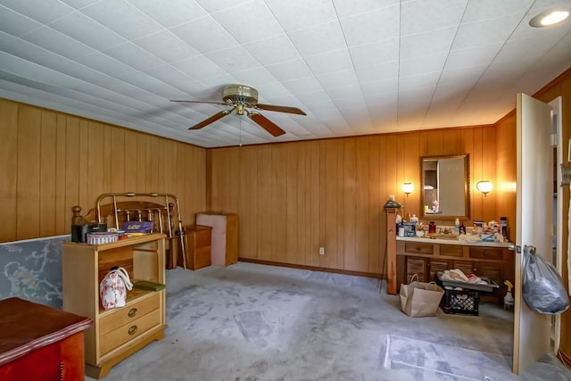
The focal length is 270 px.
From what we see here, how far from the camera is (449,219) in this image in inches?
159

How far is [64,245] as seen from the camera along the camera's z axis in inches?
85.5

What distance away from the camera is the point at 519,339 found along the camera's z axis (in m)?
2.07

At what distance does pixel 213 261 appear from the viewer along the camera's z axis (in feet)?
17.4

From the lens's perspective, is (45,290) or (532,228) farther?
(45,290)

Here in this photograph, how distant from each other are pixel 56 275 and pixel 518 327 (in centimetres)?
449

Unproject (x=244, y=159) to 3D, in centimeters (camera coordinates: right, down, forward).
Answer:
(-86, -65, 560)

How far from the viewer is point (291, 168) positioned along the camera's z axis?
5.14m

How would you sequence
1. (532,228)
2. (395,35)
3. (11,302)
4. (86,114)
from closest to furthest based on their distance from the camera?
1. (11,302)
2. (395,35)
3. (532,228)
4. (86,114)

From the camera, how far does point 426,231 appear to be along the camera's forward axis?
3957mm

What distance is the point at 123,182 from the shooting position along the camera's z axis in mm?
4234

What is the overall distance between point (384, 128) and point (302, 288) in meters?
2.70

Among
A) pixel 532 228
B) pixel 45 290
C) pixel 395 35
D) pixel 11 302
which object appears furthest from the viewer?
pixel 45 290

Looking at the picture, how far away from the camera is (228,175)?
5754 millimetres

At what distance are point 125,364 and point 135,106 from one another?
2629 mm

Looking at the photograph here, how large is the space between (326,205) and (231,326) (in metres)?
2.65

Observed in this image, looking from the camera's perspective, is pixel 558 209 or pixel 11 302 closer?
pixel 11 302

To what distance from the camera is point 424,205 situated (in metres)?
4.18

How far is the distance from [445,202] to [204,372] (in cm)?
381

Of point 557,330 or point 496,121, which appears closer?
point 557,330

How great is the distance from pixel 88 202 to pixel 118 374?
2567 mm

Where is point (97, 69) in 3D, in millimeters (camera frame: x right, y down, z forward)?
(-1545, -998, 2229)

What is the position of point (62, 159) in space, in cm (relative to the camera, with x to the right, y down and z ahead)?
(-285, -40, 346)
